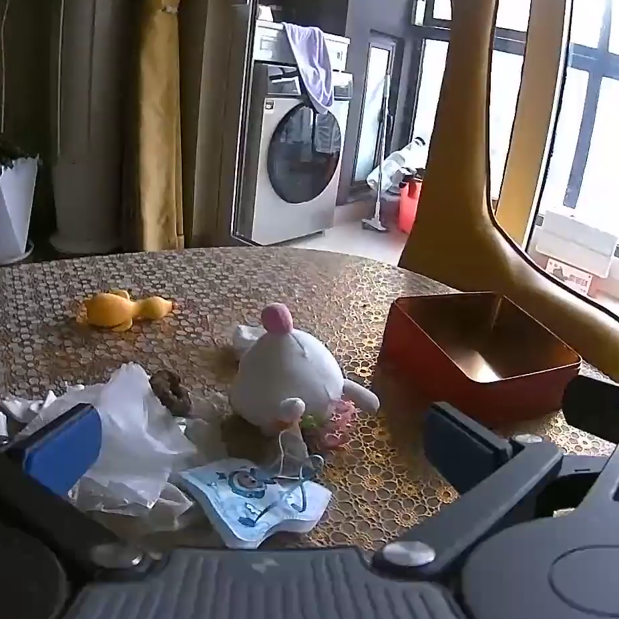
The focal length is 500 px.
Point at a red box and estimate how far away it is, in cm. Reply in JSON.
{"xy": [473, 351], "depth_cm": 60.8}
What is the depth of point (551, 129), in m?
1.019
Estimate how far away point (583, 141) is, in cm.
213.5
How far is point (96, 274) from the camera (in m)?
0.702
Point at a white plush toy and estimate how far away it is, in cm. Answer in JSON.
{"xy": [288, 378], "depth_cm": 40.5}
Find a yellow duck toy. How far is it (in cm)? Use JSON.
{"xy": [113, 312], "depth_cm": 56.4}
